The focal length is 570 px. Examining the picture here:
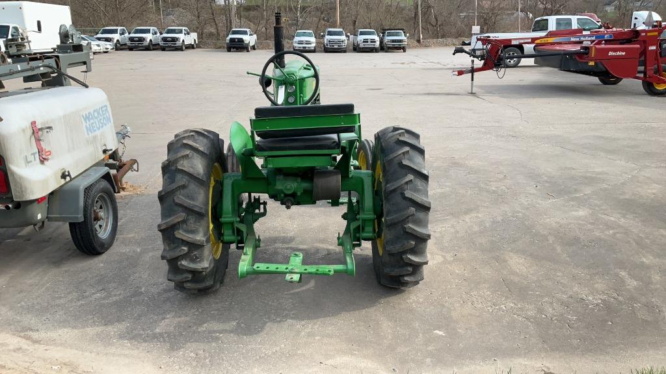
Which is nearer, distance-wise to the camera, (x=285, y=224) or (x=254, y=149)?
(x=254, y=149)

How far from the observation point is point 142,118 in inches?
501

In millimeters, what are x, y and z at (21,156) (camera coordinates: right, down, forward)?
(-2372, -235, 4340)

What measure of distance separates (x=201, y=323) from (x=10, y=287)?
1.89 metres

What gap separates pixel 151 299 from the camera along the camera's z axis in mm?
4477

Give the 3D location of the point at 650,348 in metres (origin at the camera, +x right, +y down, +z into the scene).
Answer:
(2.09, 1.06, 3.75)

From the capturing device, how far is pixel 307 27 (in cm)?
5181

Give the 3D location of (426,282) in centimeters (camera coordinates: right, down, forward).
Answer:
(78, 79, 470)

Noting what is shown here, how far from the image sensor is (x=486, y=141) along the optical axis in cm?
994

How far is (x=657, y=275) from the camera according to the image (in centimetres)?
479

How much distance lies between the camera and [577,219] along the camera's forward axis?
612 centimetres

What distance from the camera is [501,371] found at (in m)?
3.50

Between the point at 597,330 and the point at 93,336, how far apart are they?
3489 mm

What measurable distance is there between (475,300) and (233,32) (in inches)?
1431

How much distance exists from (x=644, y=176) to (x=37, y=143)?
23.7ft

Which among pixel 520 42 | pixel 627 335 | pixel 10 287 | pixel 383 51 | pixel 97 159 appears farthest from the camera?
pixel 383 51

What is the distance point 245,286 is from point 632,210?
4.43m

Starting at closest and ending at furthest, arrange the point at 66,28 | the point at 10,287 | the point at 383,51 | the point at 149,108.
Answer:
the point at 10,287, the point at 66,28, the point at 149,108, the point at 383,51

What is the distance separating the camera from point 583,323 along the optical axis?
13.3 feet

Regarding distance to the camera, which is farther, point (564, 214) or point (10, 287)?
point (564, 214)

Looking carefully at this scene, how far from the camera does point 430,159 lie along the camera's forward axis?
873 cm

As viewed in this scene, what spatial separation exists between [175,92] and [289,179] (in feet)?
44.1

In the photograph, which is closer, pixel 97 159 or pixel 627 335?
pixel 627 335
